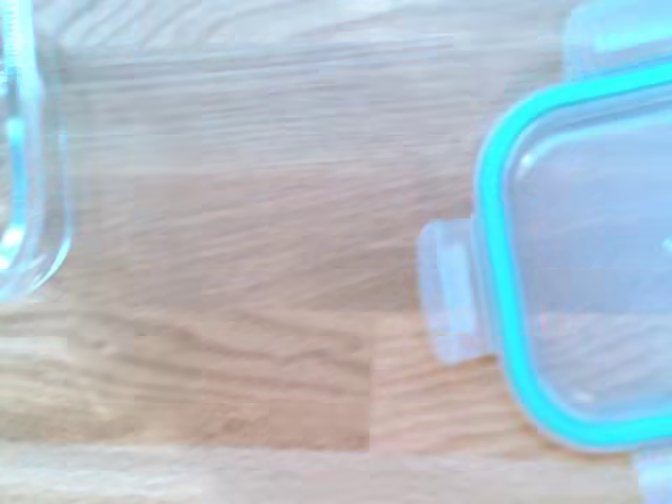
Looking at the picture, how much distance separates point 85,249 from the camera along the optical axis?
0.263 metres

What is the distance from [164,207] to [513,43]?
0.156 meters

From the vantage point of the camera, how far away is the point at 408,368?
0.255 meters

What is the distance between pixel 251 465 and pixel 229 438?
0.047 feet

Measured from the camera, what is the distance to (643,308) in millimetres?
249

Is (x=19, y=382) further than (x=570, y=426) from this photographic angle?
Yes

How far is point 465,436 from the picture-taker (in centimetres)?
25.2

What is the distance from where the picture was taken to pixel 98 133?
0.259 meters

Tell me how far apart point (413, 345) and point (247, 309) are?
0.229 ft

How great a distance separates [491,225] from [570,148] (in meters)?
0.044

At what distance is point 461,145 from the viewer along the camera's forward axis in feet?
0.834

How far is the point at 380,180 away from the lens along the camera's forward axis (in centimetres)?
25.0

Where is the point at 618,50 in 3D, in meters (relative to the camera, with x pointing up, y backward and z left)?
(0.081, -0.252, -0.109)

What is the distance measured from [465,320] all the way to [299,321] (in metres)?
0.067

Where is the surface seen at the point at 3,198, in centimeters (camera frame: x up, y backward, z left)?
(2.3, -26.1, 14.0)

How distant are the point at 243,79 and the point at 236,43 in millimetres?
15

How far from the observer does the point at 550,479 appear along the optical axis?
0.249 meters

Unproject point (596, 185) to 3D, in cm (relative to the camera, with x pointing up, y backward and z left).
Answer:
(2.8, -25.2, -10.0)

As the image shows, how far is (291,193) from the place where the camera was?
25.2cm
